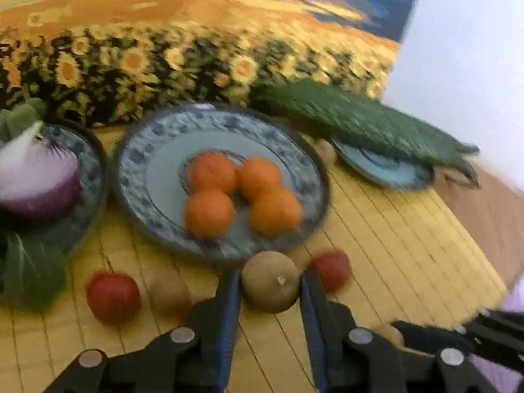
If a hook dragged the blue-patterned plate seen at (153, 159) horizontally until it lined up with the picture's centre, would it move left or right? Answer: Right
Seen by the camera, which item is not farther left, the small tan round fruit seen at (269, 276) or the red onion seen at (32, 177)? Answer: The small tan round fruit
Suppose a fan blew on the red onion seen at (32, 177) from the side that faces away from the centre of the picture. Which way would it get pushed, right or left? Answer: Right
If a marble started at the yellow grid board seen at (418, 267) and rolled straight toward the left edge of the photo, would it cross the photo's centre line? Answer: Yes
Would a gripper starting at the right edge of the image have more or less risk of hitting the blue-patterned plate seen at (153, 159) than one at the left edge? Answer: Less
